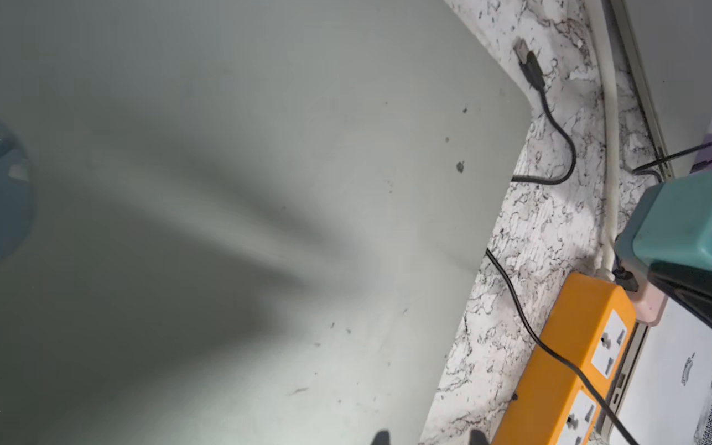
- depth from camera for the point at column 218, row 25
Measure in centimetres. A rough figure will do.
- 10 centimetres
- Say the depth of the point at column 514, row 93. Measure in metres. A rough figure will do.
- 0.15 metres
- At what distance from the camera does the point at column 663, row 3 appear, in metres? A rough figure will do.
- 0.21 metres
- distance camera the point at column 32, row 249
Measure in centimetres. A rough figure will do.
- 9 centimetres
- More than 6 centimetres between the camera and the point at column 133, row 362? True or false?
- true
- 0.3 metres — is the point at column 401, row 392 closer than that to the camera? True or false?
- true
